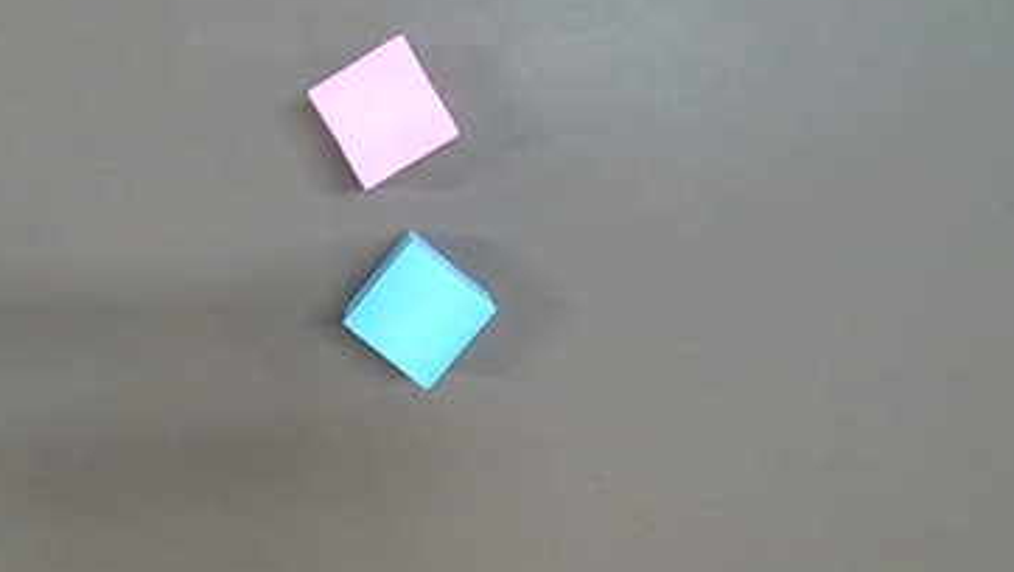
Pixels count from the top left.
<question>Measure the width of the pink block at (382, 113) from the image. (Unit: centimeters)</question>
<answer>Looks like 5.8 cm.</answer>
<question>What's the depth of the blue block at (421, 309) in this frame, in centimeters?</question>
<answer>59.3 cm from the camera.</answer>
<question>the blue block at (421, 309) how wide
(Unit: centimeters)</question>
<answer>Maybe 6.3 cm.</answer>
